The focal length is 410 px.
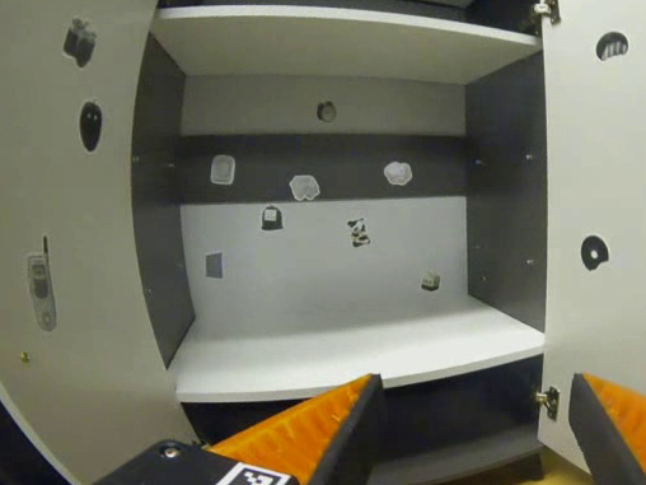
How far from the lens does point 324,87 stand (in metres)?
0.63

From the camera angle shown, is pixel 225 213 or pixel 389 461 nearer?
pixel 389 461

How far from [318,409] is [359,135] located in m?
0.59

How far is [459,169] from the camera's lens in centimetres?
67.9

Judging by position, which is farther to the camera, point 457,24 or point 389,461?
point 389,461

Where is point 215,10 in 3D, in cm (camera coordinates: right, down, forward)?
(-14.5, -27.1, 37.5)

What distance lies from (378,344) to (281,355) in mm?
129

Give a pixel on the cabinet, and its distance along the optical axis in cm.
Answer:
[340,173], 65.8 cm

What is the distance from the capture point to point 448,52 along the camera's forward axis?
48.1cm

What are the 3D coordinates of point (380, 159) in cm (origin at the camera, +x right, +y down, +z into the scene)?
(9.3, -15.6, 66.2)

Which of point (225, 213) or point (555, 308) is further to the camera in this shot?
point (225, 213)

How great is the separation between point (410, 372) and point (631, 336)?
24.2 cm

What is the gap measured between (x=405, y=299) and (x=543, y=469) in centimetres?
44.2

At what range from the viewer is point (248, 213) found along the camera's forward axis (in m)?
0.65

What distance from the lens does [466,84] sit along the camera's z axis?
2.117 feet

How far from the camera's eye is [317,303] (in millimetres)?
691

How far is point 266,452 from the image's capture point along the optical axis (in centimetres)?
10.4

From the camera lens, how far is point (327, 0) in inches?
23.80
